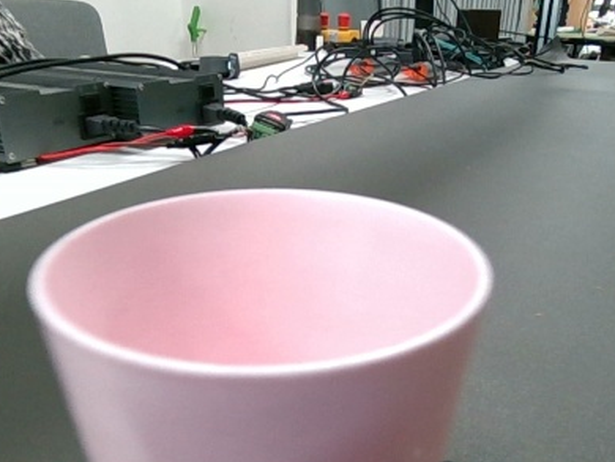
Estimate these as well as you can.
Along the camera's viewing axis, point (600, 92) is 96.3 cm out.
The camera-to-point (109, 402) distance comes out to 8.3 cm.
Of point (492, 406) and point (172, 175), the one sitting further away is point (172, 175).
